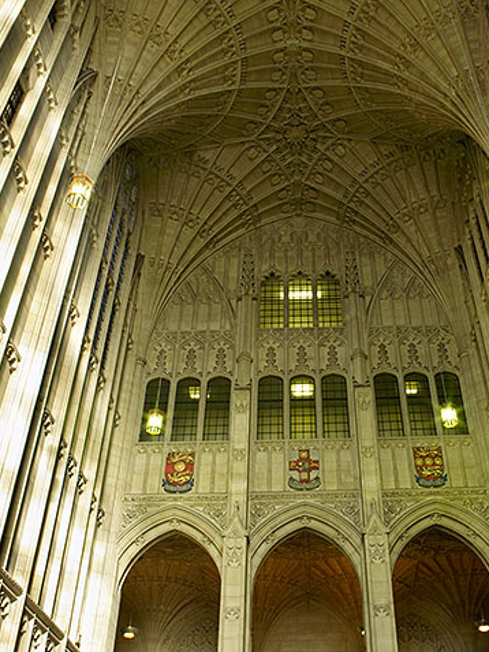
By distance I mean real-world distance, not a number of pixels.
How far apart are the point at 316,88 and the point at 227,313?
8576 millimetres

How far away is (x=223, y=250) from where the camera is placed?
96.9 feet

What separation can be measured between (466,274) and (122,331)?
1189 centimetres

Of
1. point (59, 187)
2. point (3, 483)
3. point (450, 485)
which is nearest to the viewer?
point (3, 483)

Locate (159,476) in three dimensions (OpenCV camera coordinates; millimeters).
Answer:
(-2639, 4662, 23999)

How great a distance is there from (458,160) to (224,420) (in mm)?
12163

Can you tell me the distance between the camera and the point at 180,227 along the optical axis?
2815 cm

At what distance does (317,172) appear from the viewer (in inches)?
1125

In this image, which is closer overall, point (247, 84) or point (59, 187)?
point (59, 187)

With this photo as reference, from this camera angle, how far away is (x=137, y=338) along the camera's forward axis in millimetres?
26497

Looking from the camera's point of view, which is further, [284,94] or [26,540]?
[284,94]

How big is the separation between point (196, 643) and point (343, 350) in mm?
12231

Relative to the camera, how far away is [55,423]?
1840 centimetres

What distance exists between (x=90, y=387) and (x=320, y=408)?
25.6ft

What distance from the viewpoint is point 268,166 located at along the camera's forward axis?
28.4 meters

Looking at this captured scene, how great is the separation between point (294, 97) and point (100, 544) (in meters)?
15.8

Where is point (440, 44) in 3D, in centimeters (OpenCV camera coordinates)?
(579, -832, 2178)

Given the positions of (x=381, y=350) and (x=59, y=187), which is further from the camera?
(x=381, y=350)

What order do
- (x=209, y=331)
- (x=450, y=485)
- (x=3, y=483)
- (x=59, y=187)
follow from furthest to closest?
(x=209, y=331)
(x=450, y=485)
(x=59, y=187)
(x=3, y=483)

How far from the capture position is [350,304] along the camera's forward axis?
27325 mm

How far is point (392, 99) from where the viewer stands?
81.1 feet

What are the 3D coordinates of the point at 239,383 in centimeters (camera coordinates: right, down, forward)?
(-15, 191, 2546)

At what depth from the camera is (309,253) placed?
1165 inches
